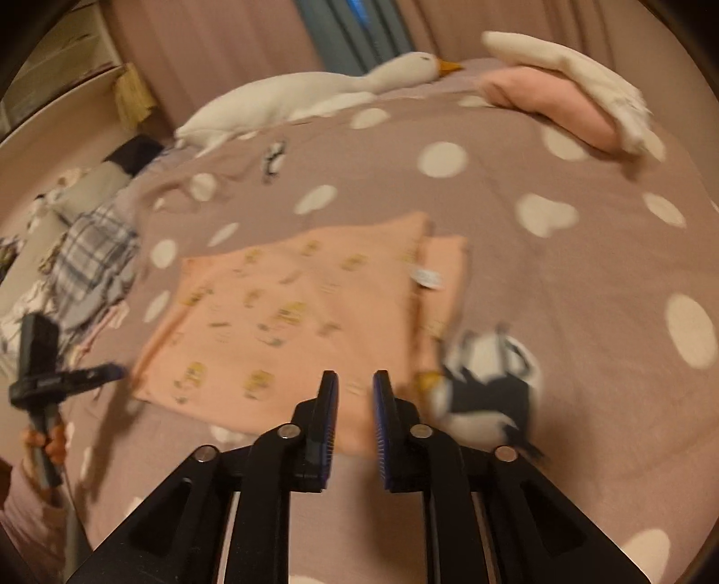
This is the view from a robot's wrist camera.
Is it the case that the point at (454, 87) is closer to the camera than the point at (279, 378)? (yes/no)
No.
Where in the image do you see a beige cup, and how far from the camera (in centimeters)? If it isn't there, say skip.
skip
